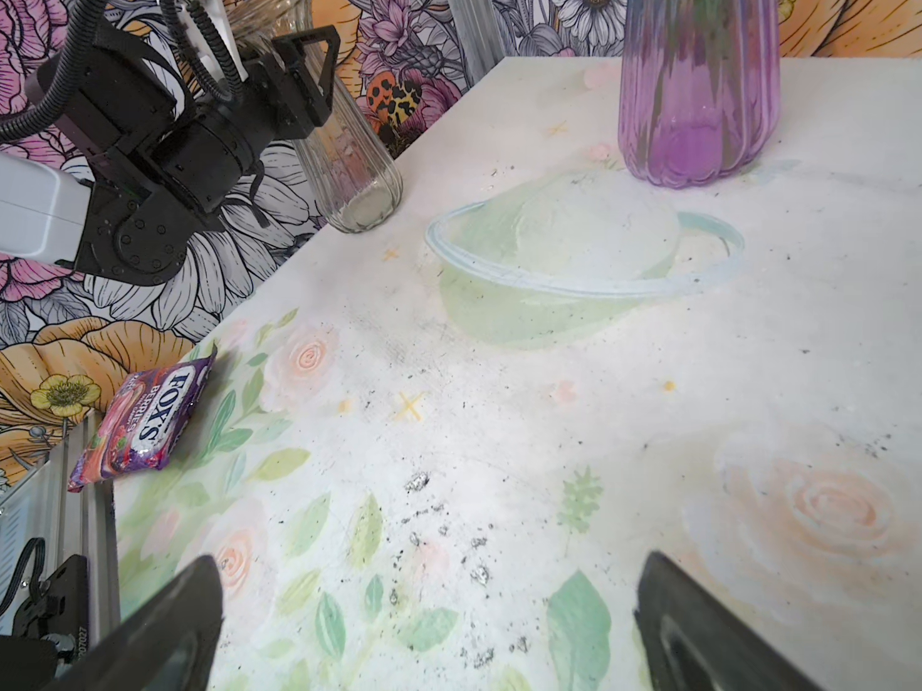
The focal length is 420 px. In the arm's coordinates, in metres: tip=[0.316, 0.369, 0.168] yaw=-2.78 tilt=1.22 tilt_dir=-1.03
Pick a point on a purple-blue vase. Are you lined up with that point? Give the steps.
Purple-blue vase: at (701, 24)
Going straight down, the gripper lands at: (565, 655)
Offset right in the picture ≈ 0.169 m
Offset up in the picture ≈ 0.288 m
Picture right, in the arm's axes = (cos(yaw), sin(yaw)) = (cos(-2.78), sin(-2.78)) = (-0.935, -0.354)
Picture up, in the arm's axes = (-sin(yaw), cos(yaw)) = (0.354, -0.935)
Move = offset right × picture right + offset up × picture up = 0.169 × (-0.935, -0.354) + 0.288 × (0.354, -0.935) = (-0.056, -0.329) m
Target = tip + move = (0.316, 0.369) + (-0.056, -0.329) = (0.260, 0.040) m
Length of the move = √((-0.056)² + (-0.329)²) = 0.334 m
Lined up (within 0.02 m)? 0.334 ≥ 0.02, so no
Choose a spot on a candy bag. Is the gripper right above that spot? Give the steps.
Candy bag: at (150, 410)
Going straight down, the gripper lands at: (565, 655)
Offset right in the picture ≈ -0.369 m
Offset up in the picture ≈ 0.207 m
Picture right, in the arm's axes = (cos(yaw), sin(yaw)) = (cos(-2.78), sin(-2.78)) = (-0.935, -0.354)
Picture up, in the arm's axes = (-sin(yaw), cos(yaw)) = (0.354, -0.935)
Move = offset right × picture right + offset up × picture up = -0.369 × (-0.935, -0.354) + 0.207 × (0.354, -0.935) = (0.418, -0.063) m
Target = tip + move = (0.316, 0.369) + (0.418, -0.063) = (0.734, 0.306) m
Length of the move = √(0.418² + (-0.063)²) = 0.423 m
Lined up (within 0.02 m)? 0.423 ≥ 0.02, so no
